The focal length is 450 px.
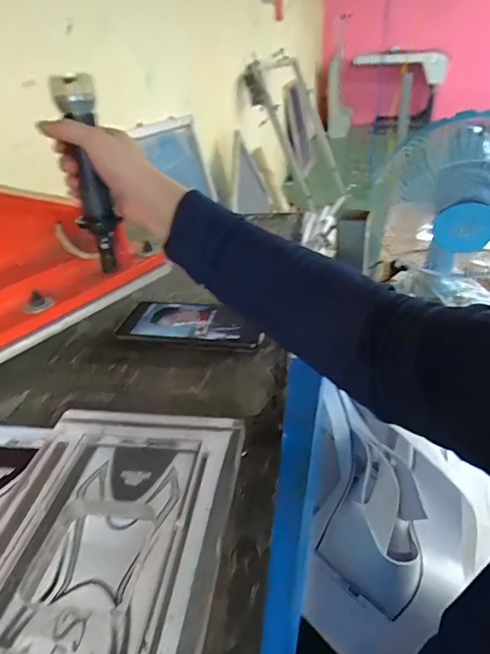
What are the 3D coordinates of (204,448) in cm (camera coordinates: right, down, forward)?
(-3.1, 9.3, 34.9)

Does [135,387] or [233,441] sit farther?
[135,387]

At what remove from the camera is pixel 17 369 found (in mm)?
464

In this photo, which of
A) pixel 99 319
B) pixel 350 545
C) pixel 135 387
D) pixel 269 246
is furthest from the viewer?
pixel 99 319

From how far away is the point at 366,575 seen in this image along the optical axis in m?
0.48

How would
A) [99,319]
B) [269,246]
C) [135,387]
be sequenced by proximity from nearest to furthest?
[269,246] → [135,387] → [99,319]

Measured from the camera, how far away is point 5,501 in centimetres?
32.3

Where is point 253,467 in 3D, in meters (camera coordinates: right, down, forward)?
(0.006, 0.107, 0.344)

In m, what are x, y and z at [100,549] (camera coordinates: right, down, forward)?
(-0.094, 0.144, 0.294)

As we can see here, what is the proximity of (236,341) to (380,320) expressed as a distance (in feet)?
0.59

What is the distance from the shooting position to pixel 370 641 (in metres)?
0.45

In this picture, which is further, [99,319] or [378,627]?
[99,319]

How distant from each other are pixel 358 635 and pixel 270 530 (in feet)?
0.86

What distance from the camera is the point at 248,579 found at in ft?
0.89

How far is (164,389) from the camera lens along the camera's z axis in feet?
1.43

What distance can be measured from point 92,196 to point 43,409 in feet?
0.71

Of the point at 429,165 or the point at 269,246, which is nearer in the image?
the point at 269,246

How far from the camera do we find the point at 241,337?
0.48m

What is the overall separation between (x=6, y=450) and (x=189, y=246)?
0.23 metres

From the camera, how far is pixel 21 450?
1.224 feet

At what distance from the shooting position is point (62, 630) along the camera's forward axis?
9.75 inches

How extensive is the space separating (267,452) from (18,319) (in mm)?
275

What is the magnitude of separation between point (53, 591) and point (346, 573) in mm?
327
